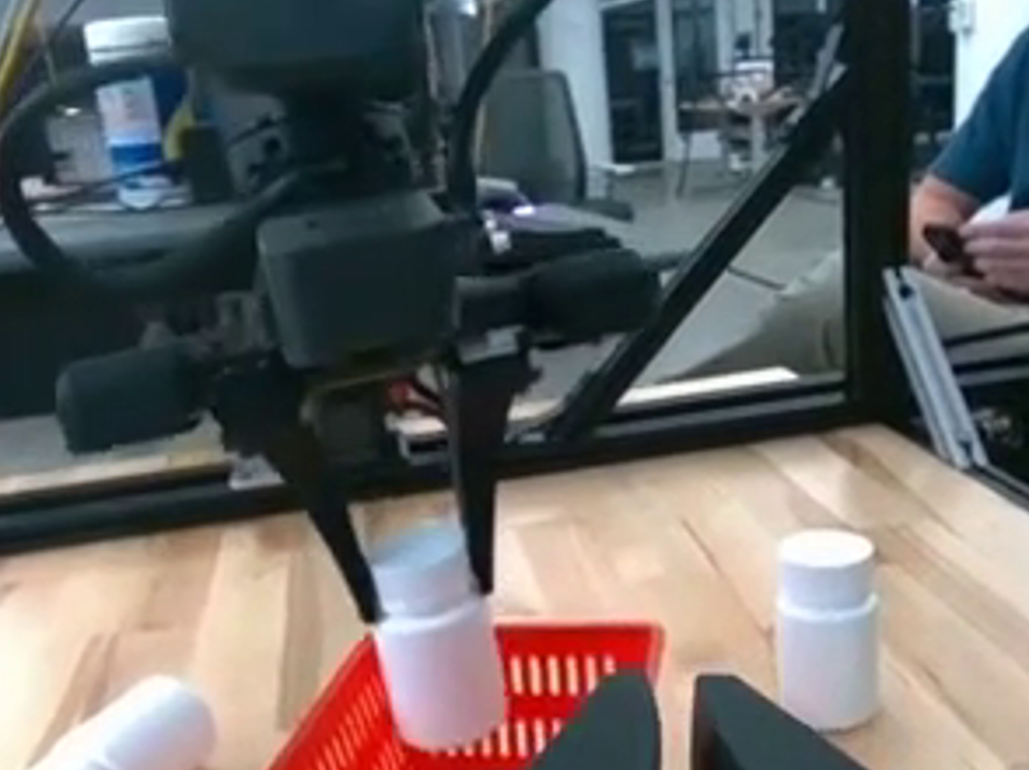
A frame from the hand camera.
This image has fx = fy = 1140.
Question: I'd like the distance from the camera to the bottle near (432,645). A rough figure will do. Reply in plain English.
Answer: In camera coordinates, the bottle near (432,645) has a depth of 361mm.

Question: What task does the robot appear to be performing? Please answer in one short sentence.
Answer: The robot appears to be moving a white bottle into or out of a basket.

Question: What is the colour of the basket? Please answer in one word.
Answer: Red

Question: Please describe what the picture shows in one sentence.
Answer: A black robotic gripper holds a white bottle over a red plastic basket on a wooden surface, with other white bottles nearby and a person partly visible at the right.

Question: would the bottle near (432,645) be more than 20mm across
Answer: Yep

